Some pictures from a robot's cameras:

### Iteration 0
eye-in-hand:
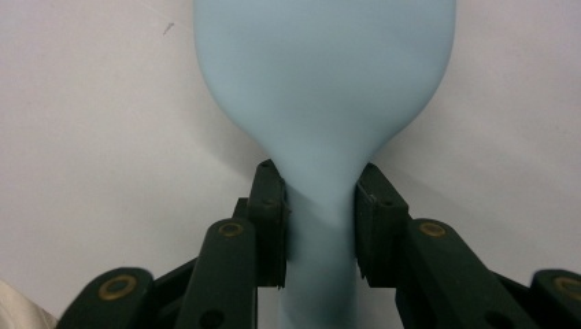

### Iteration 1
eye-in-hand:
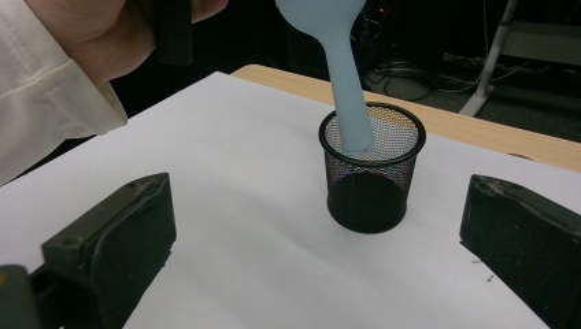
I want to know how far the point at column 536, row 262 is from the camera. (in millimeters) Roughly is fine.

64

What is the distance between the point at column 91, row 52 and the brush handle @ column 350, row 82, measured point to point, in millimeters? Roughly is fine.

177

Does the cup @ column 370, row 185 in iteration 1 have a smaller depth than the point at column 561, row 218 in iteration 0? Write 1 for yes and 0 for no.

0

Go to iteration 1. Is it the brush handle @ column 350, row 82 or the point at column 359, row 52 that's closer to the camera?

brush handle @ column 350, row 82

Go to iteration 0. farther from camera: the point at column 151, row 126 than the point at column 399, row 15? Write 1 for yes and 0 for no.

1

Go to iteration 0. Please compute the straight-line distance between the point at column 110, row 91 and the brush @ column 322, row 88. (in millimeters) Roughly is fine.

94

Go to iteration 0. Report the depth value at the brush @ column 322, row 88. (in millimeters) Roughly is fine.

68

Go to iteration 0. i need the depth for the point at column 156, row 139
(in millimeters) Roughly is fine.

116

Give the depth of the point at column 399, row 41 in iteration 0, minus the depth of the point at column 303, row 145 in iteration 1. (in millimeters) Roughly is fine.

-346

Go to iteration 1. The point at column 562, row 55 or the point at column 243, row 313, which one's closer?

point at column 243, row 313

